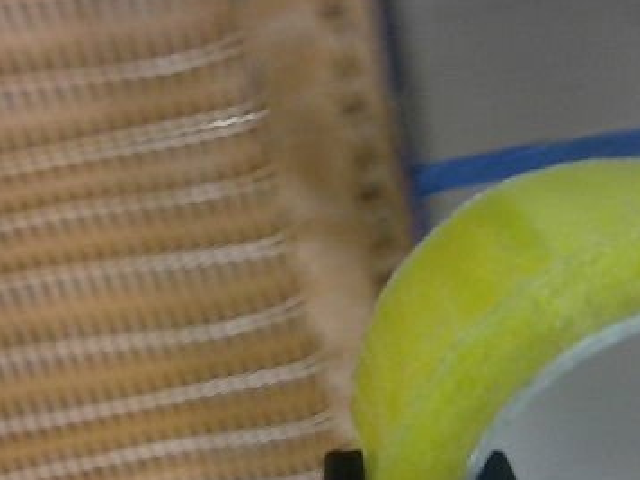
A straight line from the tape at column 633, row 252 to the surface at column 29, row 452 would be 22.8 centimeters long.
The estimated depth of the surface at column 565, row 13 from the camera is 26.4 centimeters.
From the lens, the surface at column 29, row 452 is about 28.4 centimeters away.
